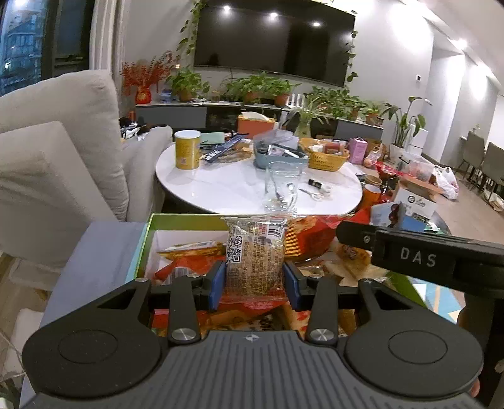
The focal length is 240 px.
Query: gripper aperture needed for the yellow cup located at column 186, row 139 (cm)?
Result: 7.7
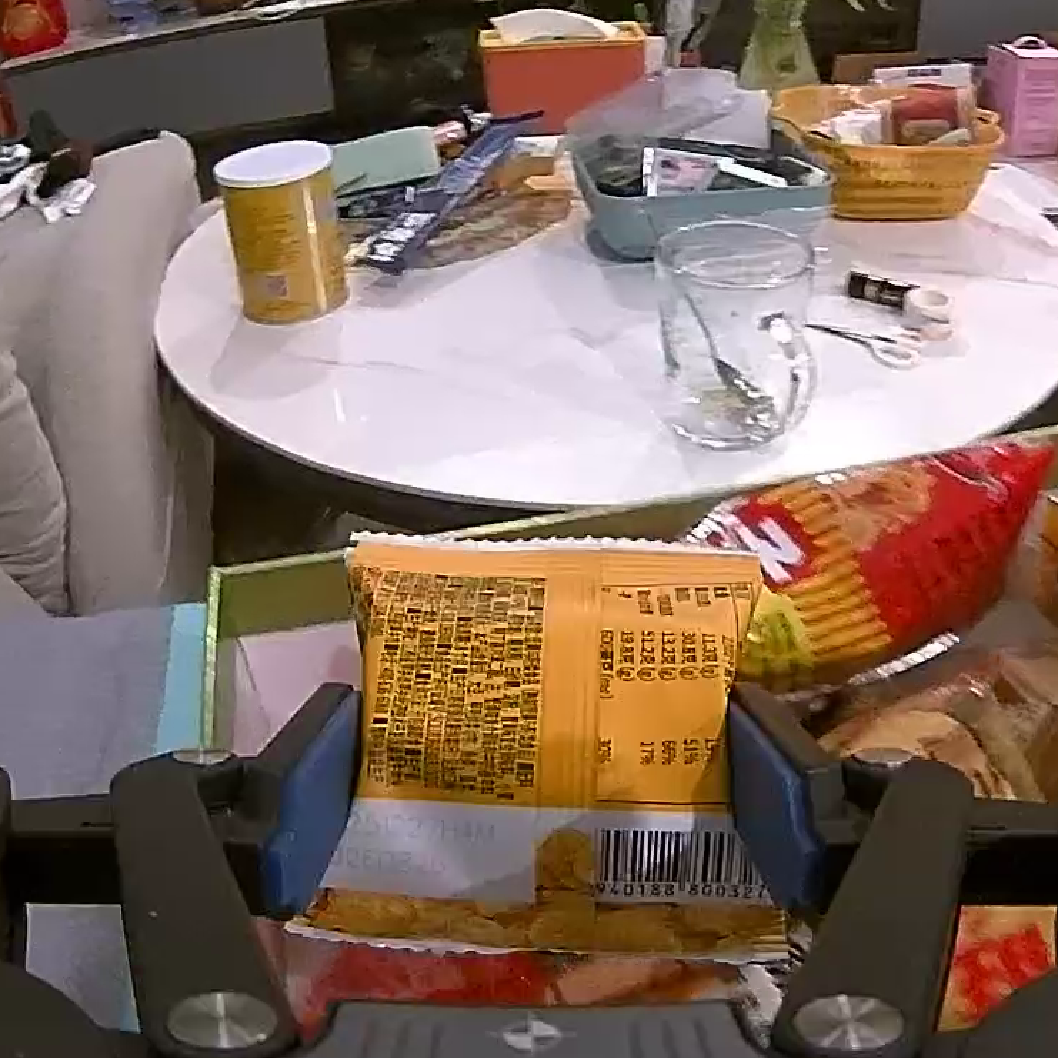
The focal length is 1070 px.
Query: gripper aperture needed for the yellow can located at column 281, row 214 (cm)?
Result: 7.8
